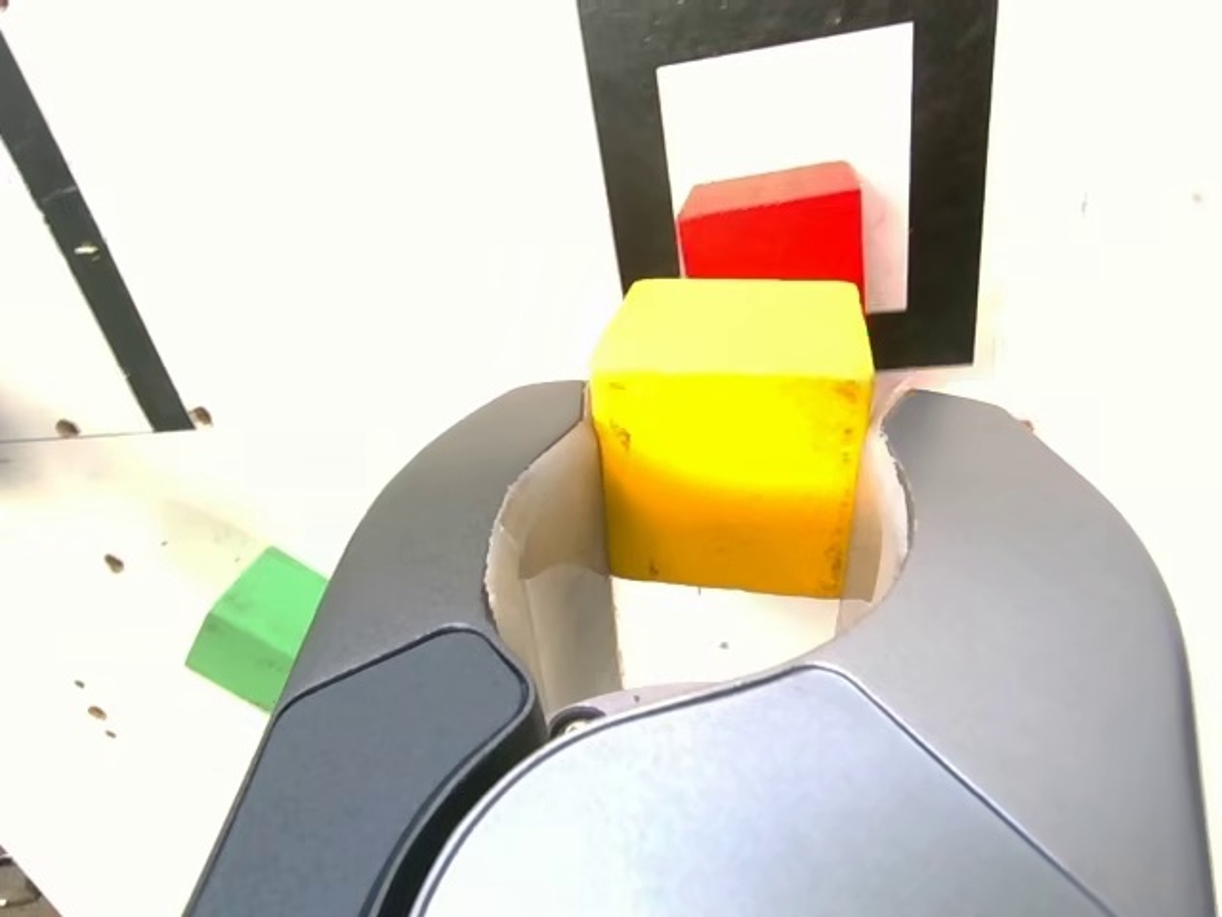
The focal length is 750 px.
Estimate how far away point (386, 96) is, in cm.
20.5
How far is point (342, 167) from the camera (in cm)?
21.7
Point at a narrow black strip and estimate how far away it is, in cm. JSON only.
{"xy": [73, 220], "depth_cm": 24.3}
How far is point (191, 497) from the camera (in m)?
0.296
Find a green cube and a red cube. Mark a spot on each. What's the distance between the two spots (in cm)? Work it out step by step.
Green cube: pixel (249, 640), depth: about 27.1 cm
Red cube: pixel (787, 224), depth: about 16.8 cm
Gap in the image plane: about 20.9 cm
Depth gap = 27.1 - 16.8 = 10.3 cm
Straight-line distance = sqrt(gap in the image plane^2 + depth gap^2) = sqrt(20.9^2 + 10.3^2) = 23.3 cm
